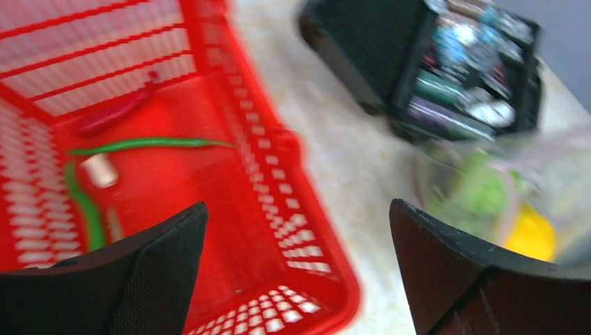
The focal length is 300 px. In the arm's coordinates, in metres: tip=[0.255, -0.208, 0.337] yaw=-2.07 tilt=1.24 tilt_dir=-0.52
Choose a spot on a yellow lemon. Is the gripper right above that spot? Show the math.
Yellow lemon: at (532, 242)
Going straight down, the gripper lands at: (283, 256)
Gap right in the image ≈ 0.251 m
Gap up in the image ≈ 0.005 m
Image right, in the arm's axes = (cos(yaw), sin(yaw)) = (cos(-2.07), sin(-2.07)) = (-0.479, -0.878)
Image up, in the arm's axes = (-sin(yaw), cos(yaw)) = (0.878, -0.479)
Move = gap right · image right + gap up · image up = 0.251 · (-0.479, -0.878) + 0.005 · (0.878, -0.479) = (-0.116, -0.223) m
New position = tip + move = (0.255, -0.208) + (-0.116, -0.223) = (0.139, -0.431) m
Length of the move = √((-0.116)² + (-0.223)²) = 0.251 m
Lined up (within 0.02 m)? 0.251 ≥ 0.02, so no
